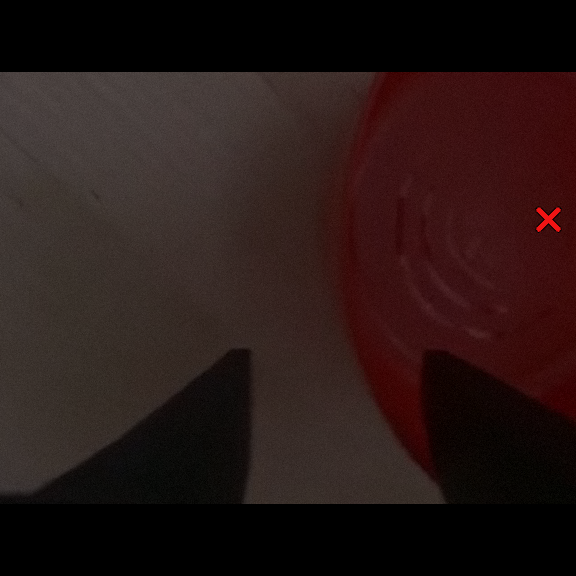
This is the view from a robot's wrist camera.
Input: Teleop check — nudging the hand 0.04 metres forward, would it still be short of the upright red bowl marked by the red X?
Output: yes
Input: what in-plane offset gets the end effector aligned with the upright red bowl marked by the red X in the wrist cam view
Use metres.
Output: right: 0.061 metres, up: 0.020 metres
